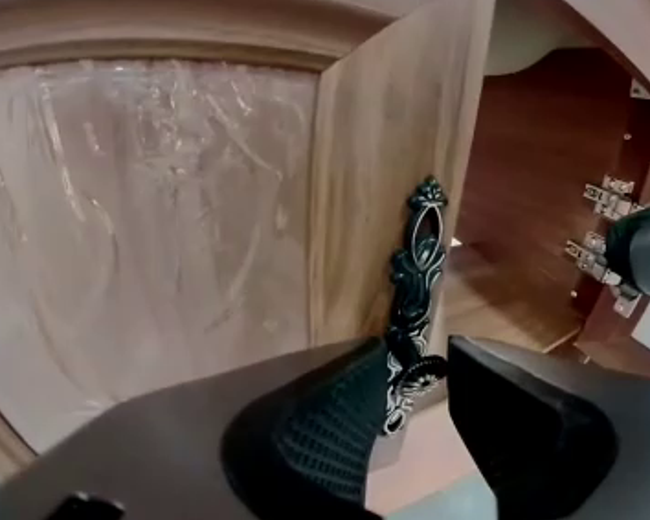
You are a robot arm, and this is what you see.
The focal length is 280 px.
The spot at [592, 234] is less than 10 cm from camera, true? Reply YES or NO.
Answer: NO
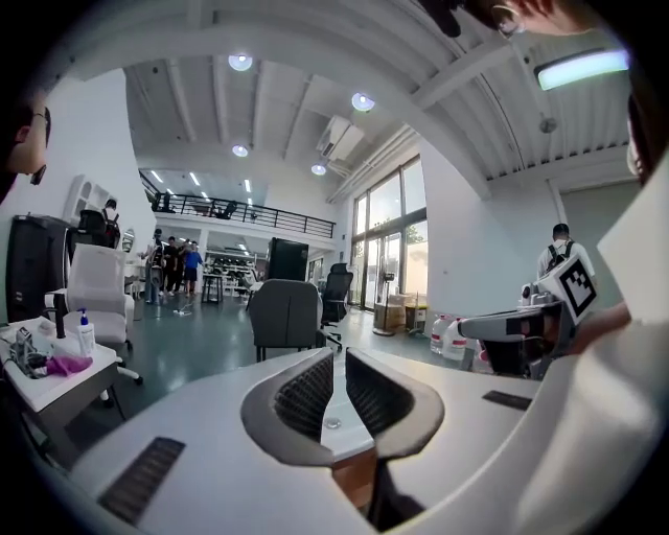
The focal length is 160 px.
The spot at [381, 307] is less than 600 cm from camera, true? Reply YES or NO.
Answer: YES
